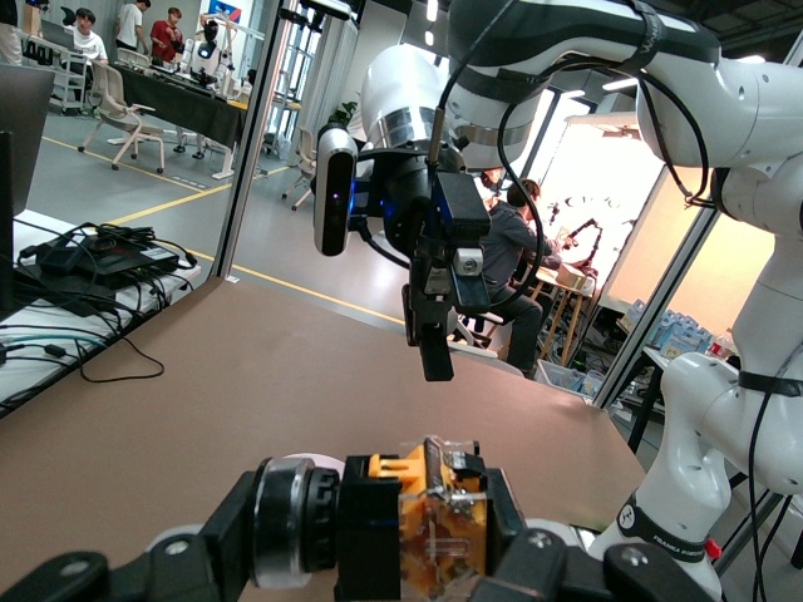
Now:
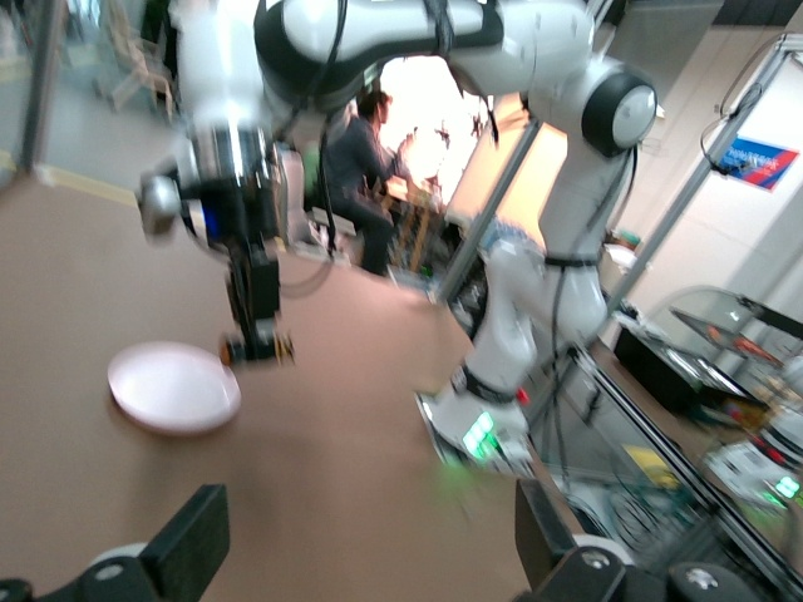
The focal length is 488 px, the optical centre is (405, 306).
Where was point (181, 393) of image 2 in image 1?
hidden
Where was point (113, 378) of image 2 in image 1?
hidden
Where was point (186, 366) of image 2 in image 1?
hidden
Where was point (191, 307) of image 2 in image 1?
[337, 409]
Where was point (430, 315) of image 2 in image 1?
[588, 425]
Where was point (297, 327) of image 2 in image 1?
[440, 435]
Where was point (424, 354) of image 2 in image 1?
[581, 473]
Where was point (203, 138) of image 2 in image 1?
moved
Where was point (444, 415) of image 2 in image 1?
hidden
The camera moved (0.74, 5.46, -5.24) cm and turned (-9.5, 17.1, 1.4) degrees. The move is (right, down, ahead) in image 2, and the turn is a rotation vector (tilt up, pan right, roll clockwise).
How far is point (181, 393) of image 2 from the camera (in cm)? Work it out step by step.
Same point in image 1: hidden, so can't triangulate
Depth by eye ≈ 74.2 cm
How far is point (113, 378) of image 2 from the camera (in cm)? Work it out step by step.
Same point in image 1: hidden, so can't triangulate
Depth by eye ≈ 69.7 cm
